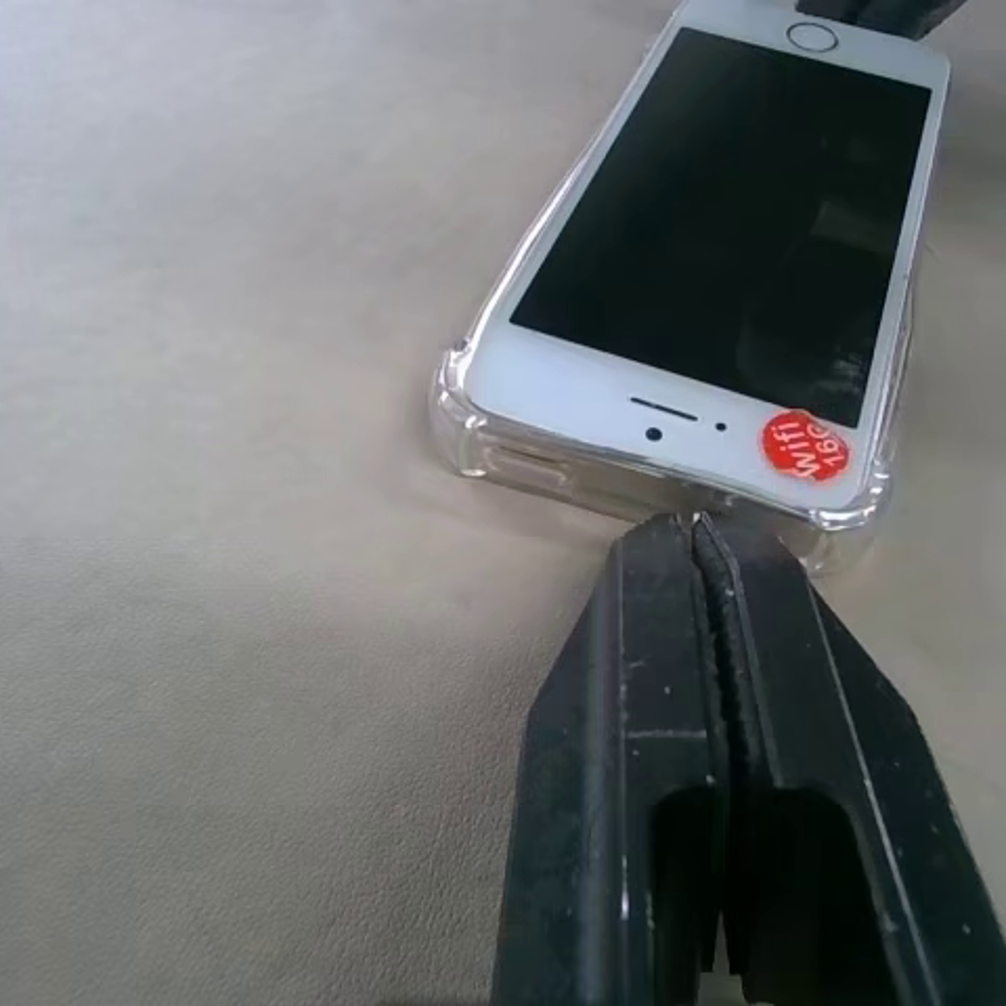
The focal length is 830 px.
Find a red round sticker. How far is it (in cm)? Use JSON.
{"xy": [801, 447], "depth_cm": 10.6}
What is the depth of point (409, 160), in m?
0.149
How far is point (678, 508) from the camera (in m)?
0.106
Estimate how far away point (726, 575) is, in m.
0.079
